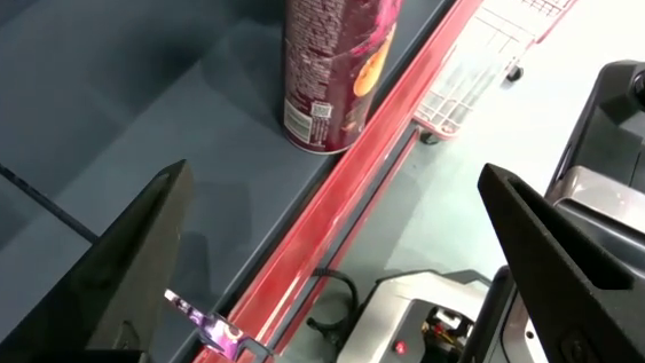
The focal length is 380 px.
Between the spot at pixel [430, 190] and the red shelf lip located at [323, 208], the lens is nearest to the red shelf lip located at [323, 208].
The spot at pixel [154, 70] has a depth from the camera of 30.1 centimetres.
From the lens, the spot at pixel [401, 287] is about 98.1 centimetres away.
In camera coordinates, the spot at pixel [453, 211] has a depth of 128.7 centimetres.
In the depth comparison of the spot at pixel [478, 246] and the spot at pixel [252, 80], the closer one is the spot at pixel [252, 80].
